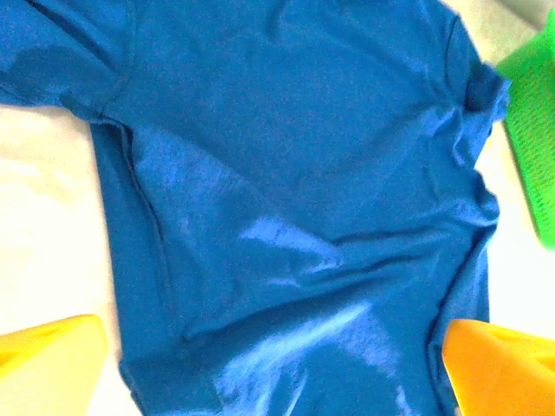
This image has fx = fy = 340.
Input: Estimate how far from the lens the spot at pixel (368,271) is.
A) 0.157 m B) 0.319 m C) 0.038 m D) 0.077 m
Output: B
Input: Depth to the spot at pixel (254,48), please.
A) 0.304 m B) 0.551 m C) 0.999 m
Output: A
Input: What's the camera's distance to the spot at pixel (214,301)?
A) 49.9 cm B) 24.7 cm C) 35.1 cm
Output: B
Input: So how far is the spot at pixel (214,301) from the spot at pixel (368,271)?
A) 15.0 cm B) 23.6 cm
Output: A
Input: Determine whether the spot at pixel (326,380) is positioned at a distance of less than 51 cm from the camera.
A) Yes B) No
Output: A
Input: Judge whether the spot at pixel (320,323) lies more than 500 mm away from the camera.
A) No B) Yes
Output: A
